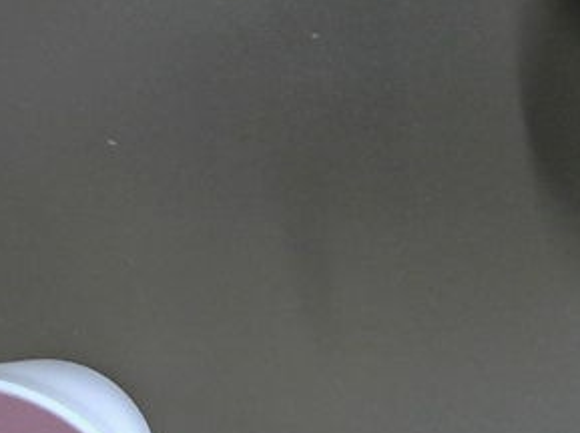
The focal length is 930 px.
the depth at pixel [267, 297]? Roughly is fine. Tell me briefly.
That's 24 cm.

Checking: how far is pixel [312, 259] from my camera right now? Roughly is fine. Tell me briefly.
Roughly 24 cm from the viewpoint.

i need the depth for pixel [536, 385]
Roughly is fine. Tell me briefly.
Somewhere near 25 cm.

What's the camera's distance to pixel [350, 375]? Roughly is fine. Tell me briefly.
I'd say 24 cm.

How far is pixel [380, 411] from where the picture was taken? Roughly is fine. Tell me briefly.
It's roughly 24 cm from the lens.

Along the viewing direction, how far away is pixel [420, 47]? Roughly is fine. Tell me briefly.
Looks like 24 cm.

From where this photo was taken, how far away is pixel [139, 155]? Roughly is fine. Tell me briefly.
About 24 cm.

